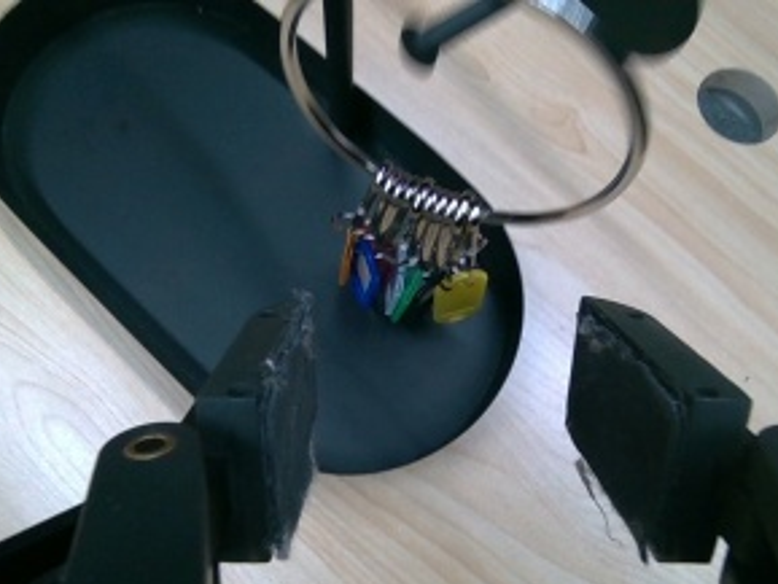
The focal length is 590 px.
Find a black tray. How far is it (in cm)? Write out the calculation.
Position in the image: (95, 162)
Opposite edges: (132, 334), (315, 137)
Size in the image = sqrt((315 - 132)^2 + (334 - 137)^2) = 269 px
Real size: about 13.5 cm
Distance from the camera = focal length * real size / size in the image = 590 * 13.5 / 269 = 29.6 cm
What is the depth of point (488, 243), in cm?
28.7
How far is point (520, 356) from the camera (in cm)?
28.7
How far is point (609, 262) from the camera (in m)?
0.30
